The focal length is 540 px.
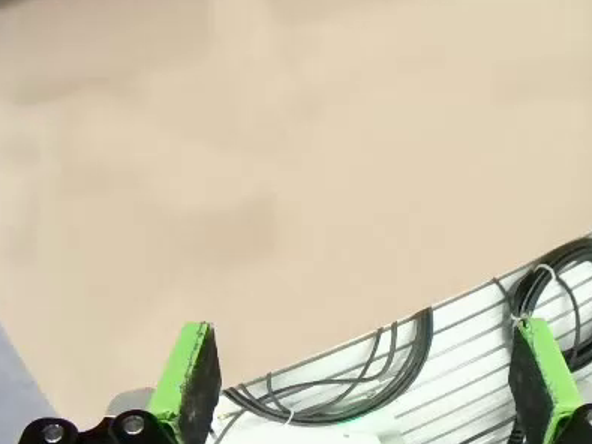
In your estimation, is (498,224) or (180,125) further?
(498,224)

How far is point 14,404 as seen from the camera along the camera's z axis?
4.281 feet

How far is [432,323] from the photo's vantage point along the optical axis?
0.57 m

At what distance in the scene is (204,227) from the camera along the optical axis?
360 mm

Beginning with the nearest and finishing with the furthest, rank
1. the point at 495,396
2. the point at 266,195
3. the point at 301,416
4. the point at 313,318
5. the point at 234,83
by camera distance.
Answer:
the point at 234,83 → the point at 266,195 → the point at 313,318 → the point at 301,416 → the point at 495,396

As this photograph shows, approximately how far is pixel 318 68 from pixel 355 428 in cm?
41.2

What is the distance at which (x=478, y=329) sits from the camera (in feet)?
1.92

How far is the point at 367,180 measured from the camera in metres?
0.37

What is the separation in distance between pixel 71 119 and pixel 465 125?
26.9 cm

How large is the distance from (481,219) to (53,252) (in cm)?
31.0

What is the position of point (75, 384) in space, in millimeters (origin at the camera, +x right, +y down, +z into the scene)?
(-170, 125, 380)

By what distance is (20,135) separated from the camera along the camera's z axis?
1.065 ft

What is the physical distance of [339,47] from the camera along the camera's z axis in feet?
1.11

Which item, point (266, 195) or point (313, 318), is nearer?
point (266, 195)

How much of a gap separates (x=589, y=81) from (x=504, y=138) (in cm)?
9.1

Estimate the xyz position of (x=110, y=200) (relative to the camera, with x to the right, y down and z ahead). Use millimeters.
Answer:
(-124, -13, 346)

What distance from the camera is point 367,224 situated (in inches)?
14.80

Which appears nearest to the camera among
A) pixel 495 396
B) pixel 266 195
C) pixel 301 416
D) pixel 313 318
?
pixel 266 195

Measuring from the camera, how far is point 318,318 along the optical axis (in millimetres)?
391

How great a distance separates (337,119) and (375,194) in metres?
0.06

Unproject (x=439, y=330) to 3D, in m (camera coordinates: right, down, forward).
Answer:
(0.158, 0.122, 0.579)

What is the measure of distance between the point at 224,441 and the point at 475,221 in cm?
36.6

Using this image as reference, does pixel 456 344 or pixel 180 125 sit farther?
pixel 456 344
